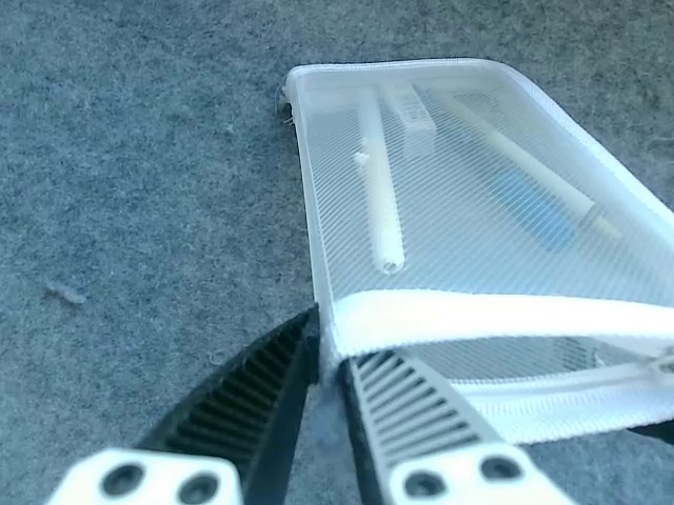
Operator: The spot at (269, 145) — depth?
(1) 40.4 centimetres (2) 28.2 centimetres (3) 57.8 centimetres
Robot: 2
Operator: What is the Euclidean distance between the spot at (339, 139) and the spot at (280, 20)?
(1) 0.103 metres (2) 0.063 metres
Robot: 1
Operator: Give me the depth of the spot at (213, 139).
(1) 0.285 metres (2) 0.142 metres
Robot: 1
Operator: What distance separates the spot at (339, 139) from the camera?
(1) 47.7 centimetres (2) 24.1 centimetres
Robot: 2
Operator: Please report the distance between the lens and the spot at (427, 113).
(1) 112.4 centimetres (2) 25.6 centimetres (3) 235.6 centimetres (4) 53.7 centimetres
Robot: 2
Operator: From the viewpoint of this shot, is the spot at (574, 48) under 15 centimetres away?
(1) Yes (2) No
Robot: 2
